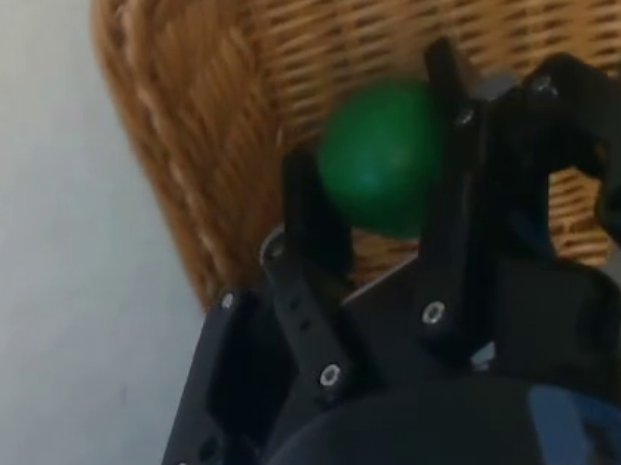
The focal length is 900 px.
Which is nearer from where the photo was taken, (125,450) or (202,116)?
(202,116)

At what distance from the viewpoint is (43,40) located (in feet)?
0.970

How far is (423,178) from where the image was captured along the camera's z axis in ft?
0.756

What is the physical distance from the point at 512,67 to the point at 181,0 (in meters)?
0.110

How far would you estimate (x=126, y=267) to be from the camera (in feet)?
1.163

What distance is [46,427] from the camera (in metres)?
0.411

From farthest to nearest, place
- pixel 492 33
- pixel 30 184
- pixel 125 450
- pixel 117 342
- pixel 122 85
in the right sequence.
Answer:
pixel 125 450 > pixel 117 342 > pixel 30 184 > pixel 492 33 > pixel 122 85

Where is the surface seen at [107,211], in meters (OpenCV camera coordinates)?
(-0.077, -0.008, 0.338)

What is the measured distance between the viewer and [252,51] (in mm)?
283

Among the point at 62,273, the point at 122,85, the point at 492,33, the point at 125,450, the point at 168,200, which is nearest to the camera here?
the point at 122,85

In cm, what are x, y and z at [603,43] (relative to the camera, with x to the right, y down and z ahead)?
(9.1, -5.9, 28.8)

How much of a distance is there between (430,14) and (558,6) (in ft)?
0.126

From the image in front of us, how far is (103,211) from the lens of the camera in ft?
1.108

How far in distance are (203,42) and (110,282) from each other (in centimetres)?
13.4

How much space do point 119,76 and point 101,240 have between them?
12.8 cm

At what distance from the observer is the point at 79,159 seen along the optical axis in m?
0.323

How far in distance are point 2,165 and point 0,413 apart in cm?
13.7

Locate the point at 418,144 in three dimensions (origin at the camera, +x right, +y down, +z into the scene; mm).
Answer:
(27, -22, 231)

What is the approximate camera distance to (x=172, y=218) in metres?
0.262

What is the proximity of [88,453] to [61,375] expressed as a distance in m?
0.054

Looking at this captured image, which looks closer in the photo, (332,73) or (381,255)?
(332,73)

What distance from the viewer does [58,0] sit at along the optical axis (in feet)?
0.944

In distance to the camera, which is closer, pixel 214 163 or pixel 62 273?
pixel 214 163
